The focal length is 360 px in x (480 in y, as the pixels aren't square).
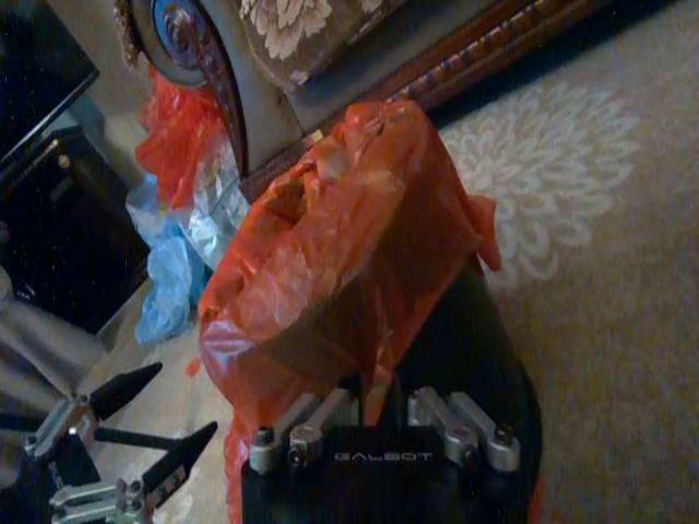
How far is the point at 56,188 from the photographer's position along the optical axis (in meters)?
1.895

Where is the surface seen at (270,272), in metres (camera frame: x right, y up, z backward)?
(-0.053, -0.002, -0.227)

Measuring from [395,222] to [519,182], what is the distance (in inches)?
18.12

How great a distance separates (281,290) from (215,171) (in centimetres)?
98.9

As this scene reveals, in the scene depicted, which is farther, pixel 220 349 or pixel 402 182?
pixel 220 349

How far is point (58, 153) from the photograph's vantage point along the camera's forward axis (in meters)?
1.886

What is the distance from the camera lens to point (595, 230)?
0.453m

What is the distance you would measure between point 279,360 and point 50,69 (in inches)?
96.68

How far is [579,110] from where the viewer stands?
60.2 cm

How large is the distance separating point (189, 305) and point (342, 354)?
99.7cm

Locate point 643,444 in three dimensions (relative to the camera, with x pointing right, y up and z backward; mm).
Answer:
(250, -114, -304)

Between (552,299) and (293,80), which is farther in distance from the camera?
(293,80)

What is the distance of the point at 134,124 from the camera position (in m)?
2.079

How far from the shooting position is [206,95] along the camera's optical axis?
103.9cm

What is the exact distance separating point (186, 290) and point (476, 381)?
99.0 centimetres

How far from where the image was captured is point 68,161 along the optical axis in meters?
1.893

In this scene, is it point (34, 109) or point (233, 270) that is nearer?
point (233, 270)

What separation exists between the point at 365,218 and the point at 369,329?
0.162 feet

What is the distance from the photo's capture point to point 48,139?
1860 millimetres

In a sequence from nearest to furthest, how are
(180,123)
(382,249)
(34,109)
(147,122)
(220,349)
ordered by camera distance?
(382,249), (220,349), (180,123), (147,122), (34,109)

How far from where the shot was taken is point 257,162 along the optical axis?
0.993 m

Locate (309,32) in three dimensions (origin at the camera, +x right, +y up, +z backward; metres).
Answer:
(-0.082, 0.334, -0.670)

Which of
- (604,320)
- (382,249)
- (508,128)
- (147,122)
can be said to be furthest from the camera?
(147,122)
